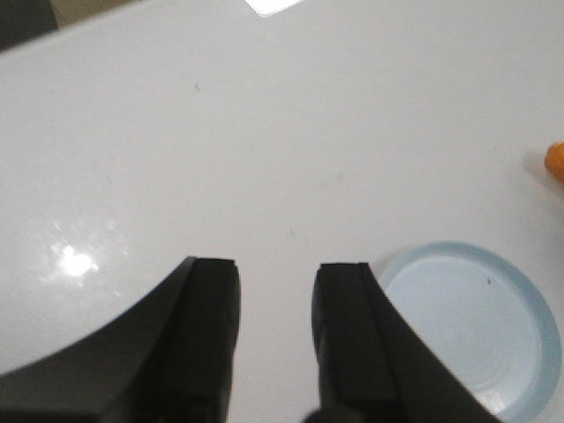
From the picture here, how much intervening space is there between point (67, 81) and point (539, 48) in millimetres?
648

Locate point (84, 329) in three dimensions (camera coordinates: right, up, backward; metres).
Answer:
(-0.189, -0.112, -0.446)

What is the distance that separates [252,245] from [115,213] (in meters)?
0.154

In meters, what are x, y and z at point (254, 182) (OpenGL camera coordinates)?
(-0.032, 0.033, -0.525)

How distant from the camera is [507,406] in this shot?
0.432 metres

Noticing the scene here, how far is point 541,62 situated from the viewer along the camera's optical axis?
2.062ft

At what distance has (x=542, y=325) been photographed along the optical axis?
0.469 meters

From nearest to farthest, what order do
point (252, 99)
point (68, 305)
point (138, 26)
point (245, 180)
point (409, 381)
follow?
1. point (409, 381)
2. point (68, 305)
3. point (245, 180)
4. point (252, 99)
5. point (138, 26)

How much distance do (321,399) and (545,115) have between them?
0.623 meters

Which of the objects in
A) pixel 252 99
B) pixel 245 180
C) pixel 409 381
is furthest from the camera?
pixel 252 99

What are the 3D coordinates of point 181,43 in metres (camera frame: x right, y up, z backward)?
(-0.137, 0.230, -0.615)

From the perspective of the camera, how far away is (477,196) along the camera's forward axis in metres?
0.530

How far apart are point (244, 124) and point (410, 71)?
242 millimetres

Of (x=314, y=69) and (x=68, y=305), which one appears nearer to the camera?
(x=68, y=305)

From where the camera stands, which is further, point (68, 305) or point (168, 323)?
point (68, 305)

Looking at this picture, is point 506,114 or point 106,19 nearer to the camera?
point 506,114

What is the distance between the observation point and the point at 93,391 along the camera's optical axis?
6.4 centimetres

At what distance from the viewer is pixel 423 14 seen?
2.177 feet

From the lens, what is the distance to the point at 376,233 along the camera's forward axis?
0.504 meters

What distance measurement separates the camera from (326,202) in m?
0.518

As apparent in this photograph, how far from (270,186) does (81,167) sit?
21.8cm

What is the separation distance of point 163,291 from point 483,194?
0.508 m

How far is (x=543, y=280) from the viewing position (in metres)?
0.492
